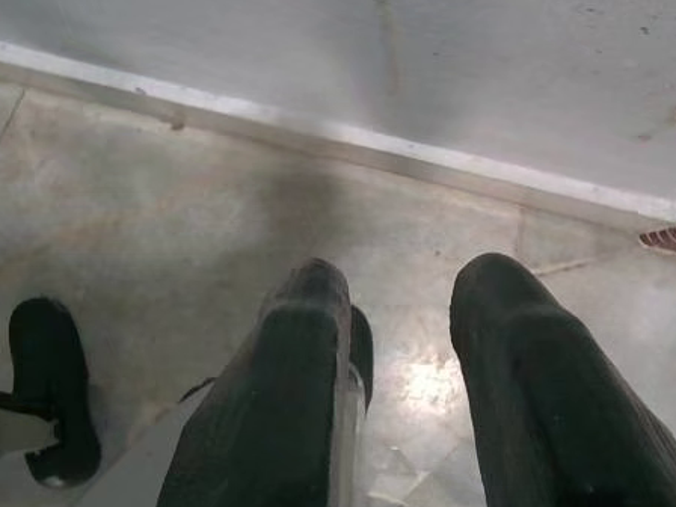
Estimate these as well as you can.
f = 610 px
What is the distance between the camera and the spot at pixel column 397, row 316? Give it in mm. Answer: Roughly 622 millimetres
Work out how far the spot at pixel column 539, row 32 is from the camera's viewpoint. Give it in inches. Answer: Roughly 10.5 inches
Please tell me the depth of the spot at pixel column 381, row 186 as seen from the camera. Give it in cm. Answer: Roughly 62.3 centimetres
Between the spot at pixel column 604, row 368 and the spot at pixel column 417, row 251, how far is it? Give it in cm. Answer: Roughly 55.6 centimetres
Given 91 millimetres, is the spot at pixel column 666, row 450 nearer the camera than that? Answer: Yes
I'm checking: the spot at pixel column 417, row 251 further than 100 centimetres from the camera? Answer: No
